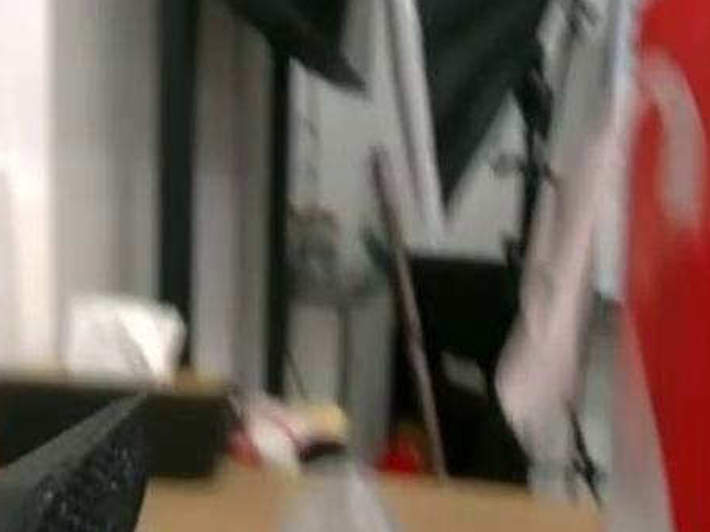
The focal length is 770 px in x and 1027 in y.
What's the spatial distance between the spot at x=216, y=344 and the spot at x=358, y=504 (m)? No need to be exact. 0.82m
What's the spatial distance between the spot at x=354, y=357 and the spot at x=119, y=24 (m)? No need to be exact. 1.23m
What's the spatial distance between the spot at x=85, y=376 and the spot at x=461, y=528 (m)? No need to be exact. 0.39m
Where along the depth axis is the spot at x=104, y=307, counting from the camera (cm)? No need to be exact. 83cm
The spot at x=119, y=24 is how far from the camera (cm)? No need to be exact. 99cm
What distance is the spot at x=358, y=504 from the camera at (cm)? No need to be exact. 47cm
